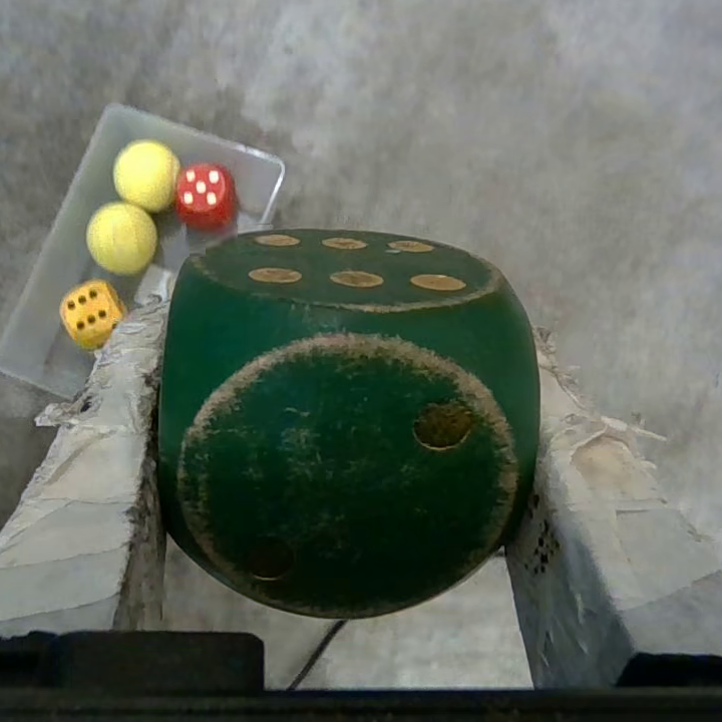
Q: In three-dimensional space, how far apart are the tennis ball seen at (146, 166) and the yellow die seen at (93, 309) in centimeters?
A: about 14.3 cm
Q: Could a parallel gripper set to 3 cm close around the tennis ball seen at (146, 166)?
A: no
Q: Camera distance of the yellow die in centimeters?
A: about 59.4 cm
